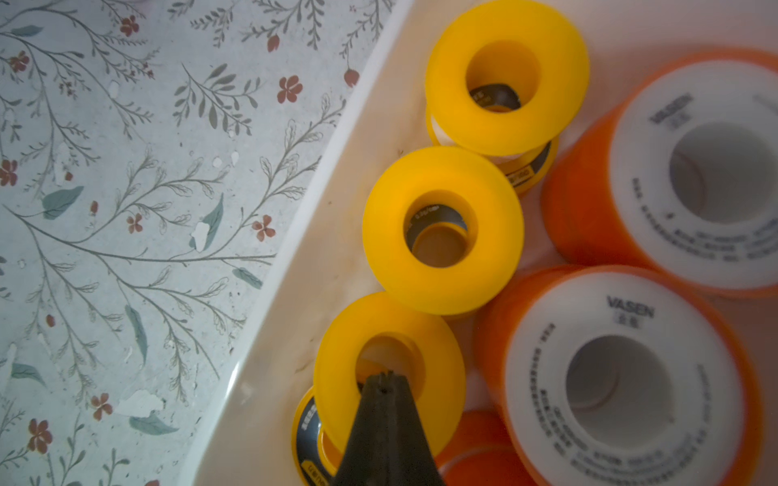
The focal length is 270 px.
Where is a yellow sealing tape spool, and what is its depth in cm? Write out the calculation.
Pixel: (441, 179)
Opposite edges: (420, 310), (465, 150)
Size in the image = √((465 - 420)² + (310 - 150)²) = 166 px
Actual size ≈ 5.7 cm
Distance from the camera = focal length · actual size / size in the image = 270 · 5.7 / 166 = 9.3 cm
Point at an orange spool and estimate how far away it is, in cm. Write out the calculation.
Pixel: (660, 196)
Opposite edges: (659, 71), (659, 271)
Size in the image = 271 - 71 = 200 px
Actual size ≈ 6.1 cm
Distance from the camera = focal length · actual size / size in the image = 270 · 6.1 / 200 = 8.2 cm
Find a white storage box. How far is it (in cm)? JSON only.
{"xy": [257, 422], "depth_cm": 10.5}
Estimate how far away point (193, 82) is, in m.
0.176
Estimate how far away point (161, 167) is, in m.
0.174
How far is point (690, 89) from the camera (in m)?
0.088
